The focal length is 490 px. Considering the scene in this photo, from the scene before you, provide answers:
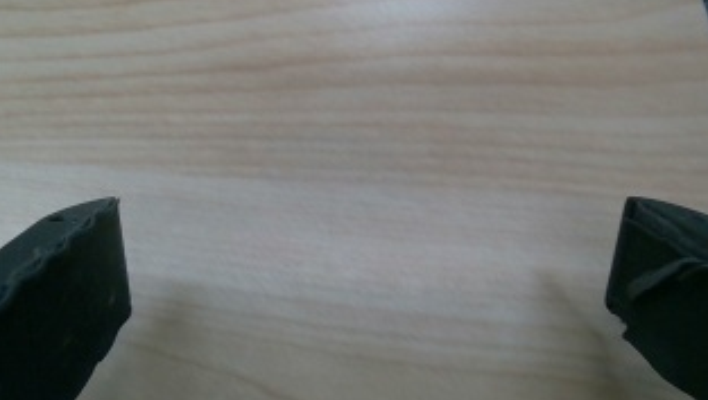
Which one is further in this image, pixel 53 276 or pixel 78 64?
pixel 78 64

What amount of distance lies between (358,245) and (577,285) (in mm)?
48

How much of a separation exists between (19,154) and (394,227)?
94mm

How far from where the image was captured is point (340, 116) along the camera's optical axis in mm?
124

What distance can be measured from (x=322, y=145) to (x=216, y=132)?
27 mm

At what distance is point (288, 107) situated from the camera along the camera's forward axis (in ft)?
0.410

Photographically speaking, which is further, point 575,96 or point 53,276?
point 575,96

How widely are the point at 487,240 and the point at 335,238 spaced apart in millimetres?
34

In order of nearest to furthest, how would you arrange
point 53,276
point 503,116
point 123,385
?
point 53,276, point 123,385, point 503,116

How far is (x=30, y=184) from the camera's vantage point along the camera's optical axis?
0.113m

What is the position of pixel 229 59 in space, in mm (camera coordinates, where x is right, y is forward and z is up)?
(-34, 131, 38)

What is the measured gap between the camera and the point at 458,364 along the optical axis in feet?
0.331

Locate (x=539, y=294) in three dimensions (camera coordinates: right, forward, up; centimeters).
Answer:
(3.9, 10.8, -2.0)

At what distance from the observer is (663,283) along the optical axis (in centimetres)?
7.5

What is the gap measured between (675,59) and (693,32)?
0.012 m

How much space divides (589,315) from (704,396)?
0.034m

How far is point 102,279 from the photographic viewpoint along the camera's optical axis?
0.248 feet

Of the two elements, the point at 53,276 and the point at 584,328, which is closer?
the point at 53,276

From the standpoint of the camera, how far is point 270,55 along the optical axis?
132mm

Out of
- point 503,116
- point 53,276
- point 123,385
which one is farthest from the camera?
point 503,116

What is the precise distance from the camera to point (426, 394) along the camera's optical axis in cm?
9.9

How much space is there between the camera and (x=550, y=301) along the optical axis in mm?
107

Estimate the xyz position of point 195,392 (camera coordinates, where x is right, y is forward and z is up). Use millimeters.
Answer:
(-31, 97, -38)
